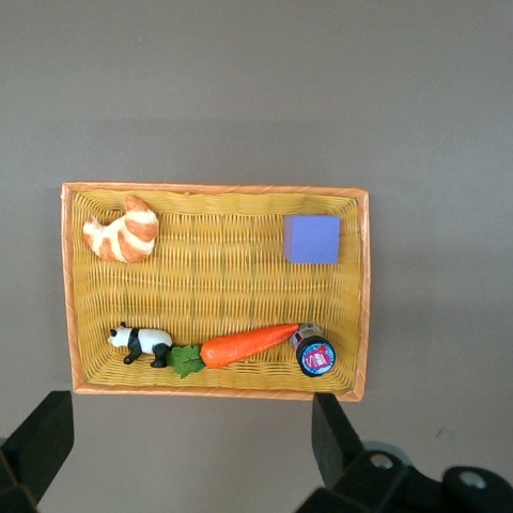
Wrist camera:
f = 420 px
To hide the croissant, which half of the photo should you cover, the left or right?
Answer: left
To tow the croissant further from the centre of the photo, which side of it should the rope be tied to, right or left?
Answer: left
